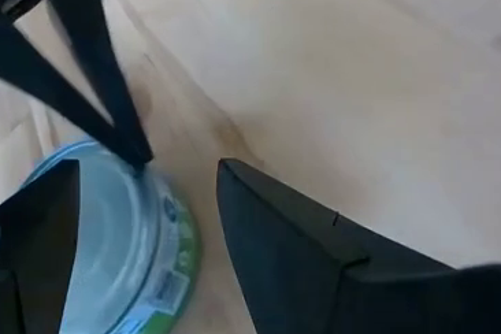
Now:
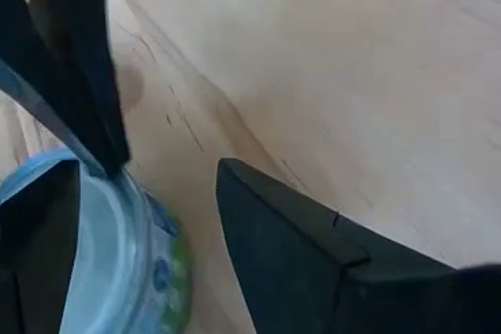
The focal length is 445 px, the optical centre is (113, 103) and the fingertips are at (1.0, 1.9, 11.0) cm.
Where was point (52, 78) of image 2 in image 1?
[66, 97]
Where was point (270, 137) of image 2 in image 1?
[265, 147]
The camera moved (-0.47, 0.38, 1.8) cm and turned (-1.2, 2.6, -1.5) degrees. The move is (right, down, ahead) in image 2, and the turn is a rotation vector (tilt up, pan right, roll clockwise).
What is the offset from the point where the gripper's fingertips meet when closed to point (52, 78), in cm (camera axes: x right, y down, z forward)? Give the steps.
Same point in image 1: (66, 97)
Lens distortion: small
With the camera's turn undone = (66, 97) rotated by (1.2, -2.6, 1.5) degrees = (46, 86)
Disparity in y = 86 - 78 = 8 px, too small to triangulate
Estimated depth ≈ 13.9 cm
Right of the camera = (x - centre x) · depth / focal length = (52 - 113) · 13.9 / 445 = -1.9 cm
Down from the camera = (y - centre y) · depth / focal length = (78 - 103) · 13.9 / 445 = -0.8 cm
From the fingertips = (right, down, depth) - fingertips = (-1.9, -0.8, 13.9) - (1.0, 1.9, 11.0) = (-2.9, -2.7, 2.9) cm
Between the fingers? no
